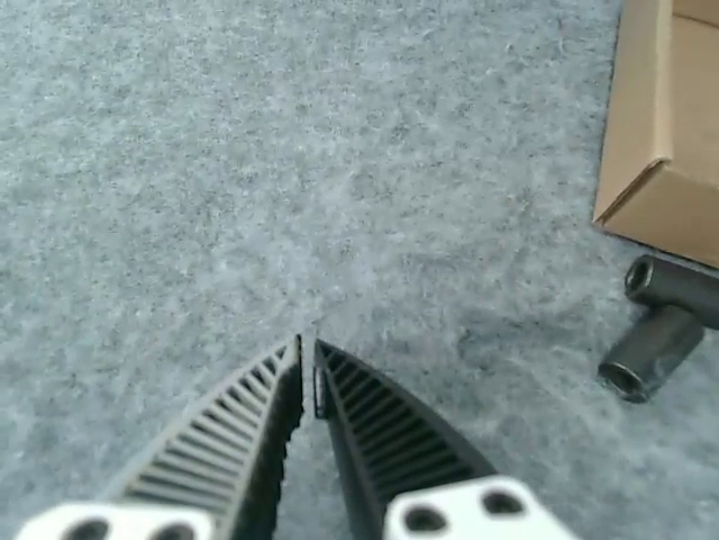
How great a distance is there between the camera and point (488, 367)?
0.181m

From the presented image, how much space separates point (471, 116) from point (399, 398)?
0.173 meters

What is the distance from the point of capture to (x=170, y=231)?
0.203 m

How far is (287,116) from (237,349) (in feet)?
0.368

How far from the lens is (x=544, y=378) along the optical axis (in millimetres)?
180

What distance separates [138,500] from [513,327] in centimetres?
14.4

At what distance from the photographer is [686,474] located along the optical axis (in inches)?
6.57

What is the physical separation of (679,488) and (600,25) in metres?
0.228

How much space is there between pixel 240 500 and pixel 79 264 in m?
0.152

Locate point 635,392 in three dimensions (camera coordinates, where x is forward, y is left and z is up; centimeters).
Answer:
(17.0, -9.3, -3.9)

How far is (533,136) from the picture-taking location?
23.4cm

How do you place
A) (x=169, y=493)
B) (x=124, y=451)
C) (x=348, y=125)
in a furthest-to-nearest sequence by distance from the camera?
(x=348, y=125)
(x=124, y=451)
(x=169, y=493)

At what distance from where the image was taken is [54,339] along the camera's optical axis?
0.596ft

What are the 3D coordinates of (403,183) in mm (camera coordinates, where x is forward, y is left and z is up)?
(218, -20, 39)

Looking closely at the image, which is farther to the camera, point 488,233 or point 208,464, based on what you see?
point 488,233

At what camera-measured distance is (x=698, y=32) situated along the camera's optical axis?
0.277m

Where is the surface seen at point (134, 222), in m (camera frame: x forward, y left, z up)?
(0.204, 0.090, 0.021)

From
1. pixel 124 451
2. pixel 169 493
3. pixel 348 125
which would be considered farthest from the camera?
pixel 348 125

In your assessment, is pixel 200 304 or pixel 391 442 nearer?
pixel 391 442

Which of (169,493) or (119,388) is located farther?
(119,388)

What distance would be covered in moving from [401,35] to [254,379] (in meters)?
0.214

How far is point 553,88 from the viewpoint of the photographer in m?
0.248

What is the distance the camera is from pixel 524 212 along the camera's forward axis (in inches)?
8.42
